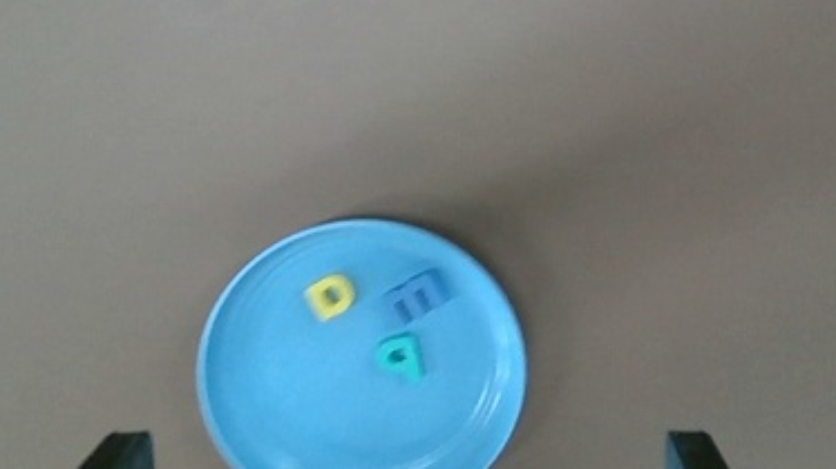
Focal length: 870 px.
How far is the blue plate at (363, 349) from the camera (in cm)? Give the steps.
Actual size ~ 19.7 cm
Edge pixels: (197, 371), (524, 371)
Apparent size = 524 - 197 = 327 px
Depth = focal length * actual size / apparent size = 870 * 19.7 / 327 = 52.4 cm
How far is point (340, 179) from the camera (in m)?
0.531
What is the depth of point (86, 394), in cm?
54.3
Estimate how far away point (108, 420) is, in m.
0.546
